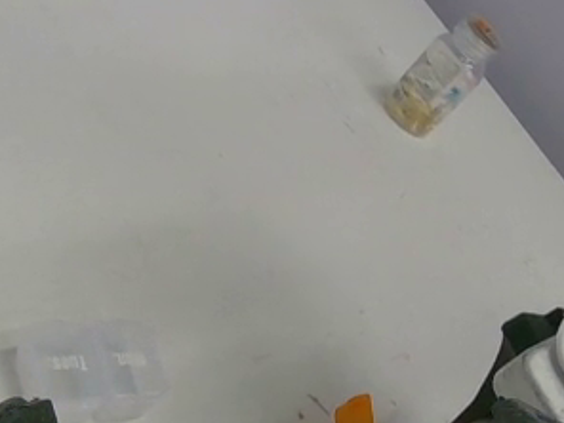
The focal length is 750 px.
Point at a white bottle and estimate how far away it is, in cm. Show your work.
Pixel: (450, 69)
Edges: (396, 122), (491, 28)
Size in pixels = √((491 − 396)² + (122 − 28)²) = 134 px
Physical size ≈ 10.2 cm
Depth = focal length × physical size ÷ size in pixels = 750 × 10.2 ÷ 134 = 57.1 cm
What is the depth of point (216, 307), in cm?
40.2
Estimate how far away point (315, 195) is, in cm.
50.7
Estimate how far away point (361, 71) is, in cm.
64.1
